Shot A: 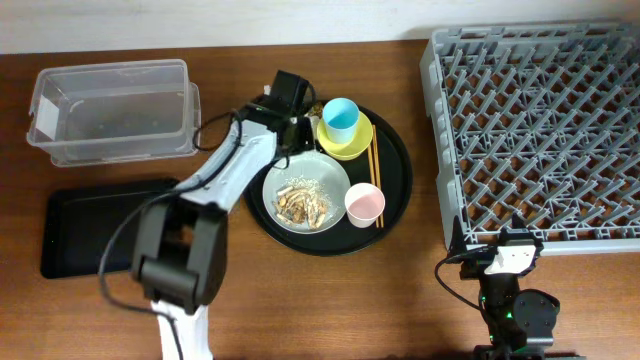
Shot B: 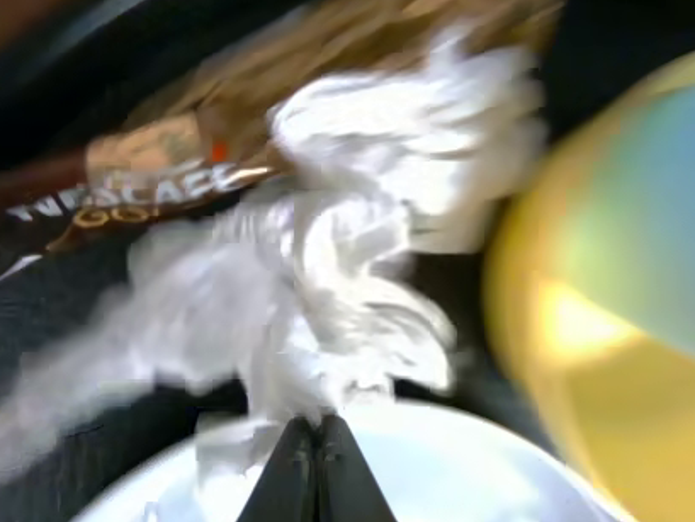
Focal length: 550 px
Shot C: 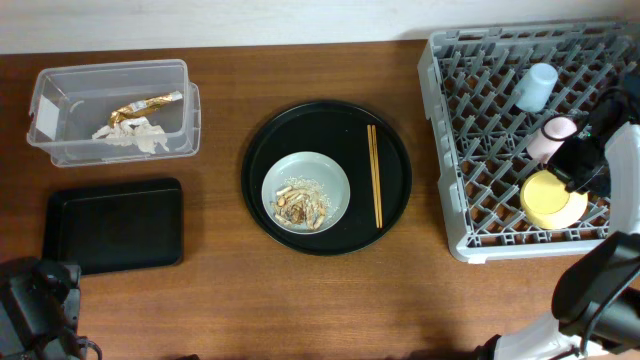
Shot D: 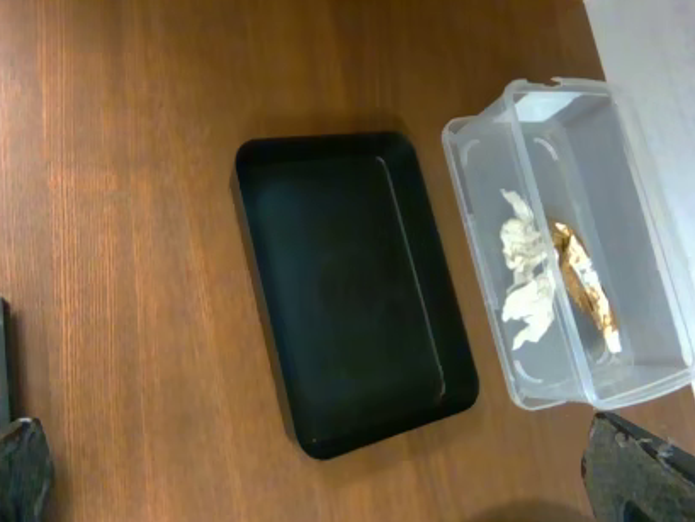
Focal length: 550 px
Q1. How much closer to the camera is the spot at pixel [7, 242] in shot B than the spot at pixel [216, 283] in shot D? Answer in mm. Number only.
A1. 356

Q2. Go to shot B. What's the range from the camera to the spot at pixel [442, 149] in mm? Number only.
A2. 122

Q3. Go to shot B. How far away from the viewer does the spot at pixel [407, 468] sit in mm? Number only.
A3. 153

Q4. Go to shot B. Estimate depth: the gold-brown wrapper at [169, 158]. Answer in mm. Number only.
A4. 117

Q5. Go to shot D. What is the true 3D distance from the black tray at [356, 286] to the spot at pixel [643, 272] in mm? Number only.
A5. 339

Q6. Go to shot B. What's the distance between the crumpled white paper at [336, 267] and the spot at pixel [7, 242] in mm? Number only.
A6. 71

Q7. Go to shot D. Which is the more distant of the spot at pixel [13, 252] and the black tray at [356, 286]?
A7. black tray at [356, 286]

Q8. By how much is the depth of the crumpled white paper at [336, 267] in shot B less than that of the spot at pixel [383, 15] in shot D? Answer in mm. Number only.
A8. 496

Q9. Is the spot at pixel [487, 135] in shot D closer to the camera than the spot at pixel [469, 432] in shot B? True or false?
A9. false

